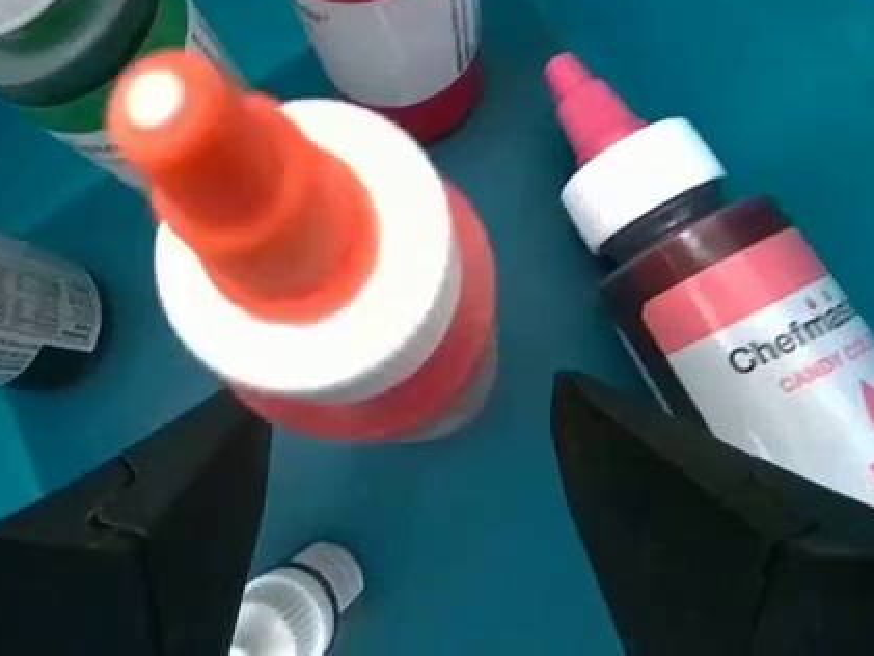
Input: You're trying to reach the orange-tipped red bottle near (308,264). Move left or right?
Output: Confirmed: left.
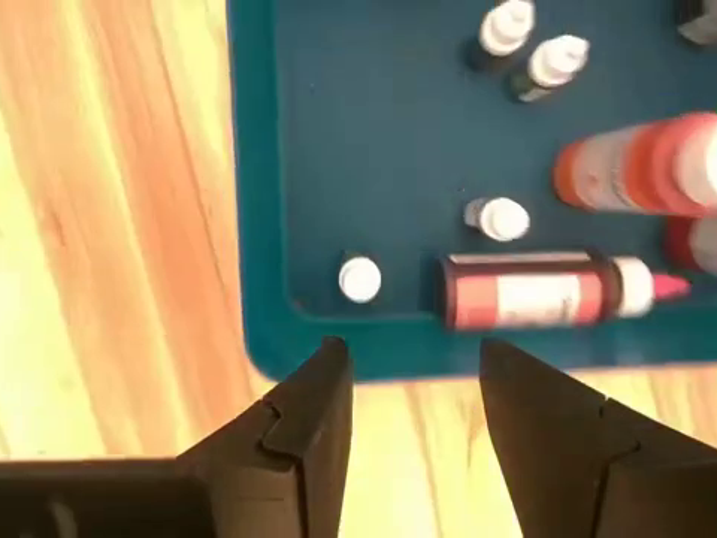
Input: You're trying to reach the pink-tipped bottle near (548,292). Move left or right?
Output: Confirmed: right.
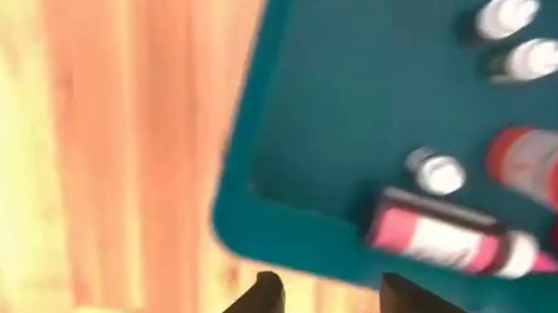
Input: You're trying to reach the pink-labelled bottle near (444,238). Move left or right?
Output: Confirmed: right.
